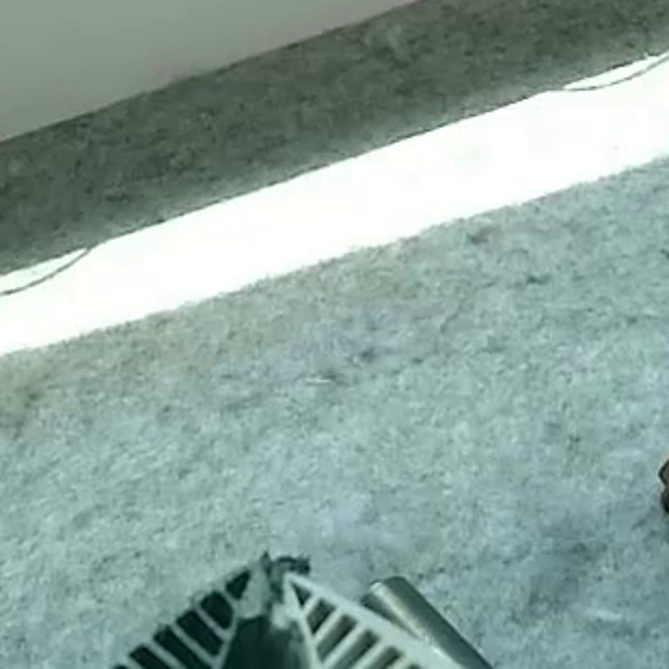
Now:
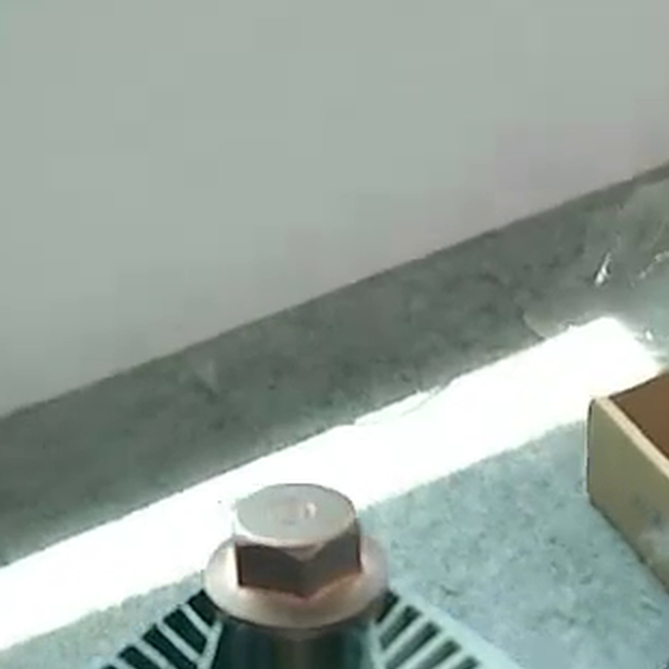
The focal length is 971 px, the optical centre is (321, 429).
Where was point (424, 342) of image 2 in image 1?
[657, 3]
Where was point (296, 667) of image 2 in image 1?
moved
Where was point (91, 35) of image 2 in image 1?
out of view
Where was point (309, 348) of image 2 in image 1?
[514, 13]
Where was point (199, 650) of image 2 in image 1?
on the gripper
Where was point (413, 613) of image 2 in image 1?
on the gripper
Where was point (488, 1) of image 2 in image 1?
out of view
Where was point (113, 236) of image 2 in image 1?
out of view
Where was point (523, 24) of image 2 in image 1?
out of view
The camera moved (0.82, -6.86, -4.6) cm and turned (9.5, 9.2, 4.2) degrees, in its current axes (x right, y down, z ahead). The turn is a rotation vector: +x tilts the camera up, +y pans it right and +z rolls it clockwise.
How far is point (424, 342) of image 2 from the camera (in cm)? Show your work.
Same point in image 1: (657, 3)
Lens distortion: small
Without the rotation = (657, 3) rotated by (-9.5, -9.2, -4.2) degrees = (453, 180)
Parallax in y = 180 − 342 = -162 px
Pixels from centre = 180 − 429 = -249 px
Depth = (focal length × move down − pixels from centre × move ahead) ÷ parallax = (971 × (-6.86) − (-249) × (-4.6)) ÷ (-162) = (-6661.06 − 1145.4) ÷ (-162) = -7806.46 ÷ (-162) = 48.2 cm
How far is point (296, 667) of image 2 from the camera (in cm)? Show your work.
Same point in image 1: it moved, so can't triangulate
Depth ≈ 11.1 cm
